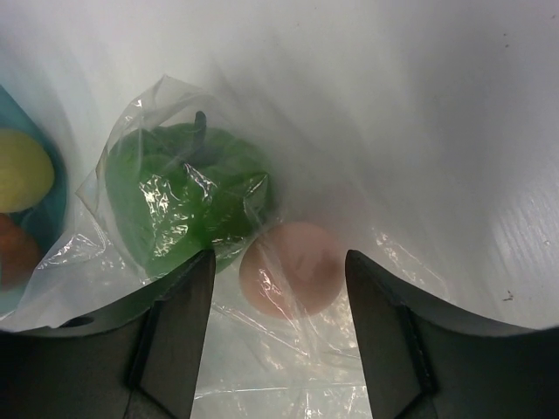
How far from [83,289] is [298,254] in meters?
0.23

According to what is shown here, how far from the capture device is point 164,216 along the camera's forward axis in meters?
0.14

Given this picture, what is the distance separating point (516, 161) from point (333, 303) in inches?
4.38

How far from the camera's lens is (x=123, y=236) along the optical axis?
0.15 m

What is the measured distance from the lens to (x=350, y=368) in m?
0.19

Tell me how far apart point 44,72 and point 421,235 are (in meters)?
0.30

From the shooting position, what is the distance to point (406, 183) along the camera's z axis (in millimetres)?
161

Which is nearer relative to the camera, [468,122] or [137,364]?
[137,364]

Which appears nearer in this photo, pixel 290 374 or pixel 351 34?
pixel 351 34

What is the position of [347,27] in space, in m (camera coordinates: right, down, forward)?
(0.030, -0.088, 0.161)

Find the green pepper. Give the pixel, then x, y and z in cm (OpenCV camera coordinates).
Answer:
[183,192], at (-4.0, -0.8, 13.7)

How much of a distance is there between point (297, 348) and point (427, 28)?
18.1 cm

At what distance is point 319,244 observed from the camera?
0.16m

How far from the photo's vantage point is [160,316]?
83mm

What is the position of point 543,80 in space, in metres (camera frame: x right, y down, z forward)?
(0.101, -0.051, 0.131)

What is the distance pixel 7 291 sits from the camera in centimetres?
28.7

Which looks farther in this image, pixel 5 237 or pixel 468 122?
pixel 5 237

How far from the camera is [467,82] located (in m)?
0.14
